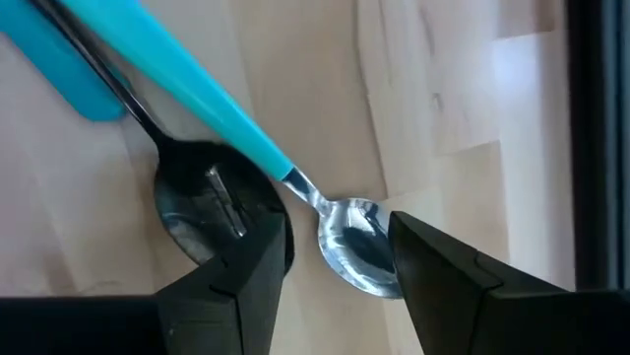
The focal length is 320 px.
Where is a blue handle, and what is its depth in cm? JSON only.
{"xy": [116, 19], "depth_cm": 10.8}
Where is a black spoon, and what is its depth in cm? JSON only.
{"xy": [215, 193], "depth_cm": 13.7}
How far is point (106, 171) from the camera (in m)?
0.128
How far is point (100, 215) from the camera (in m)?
0.130
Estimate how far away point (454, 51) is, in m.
0.163
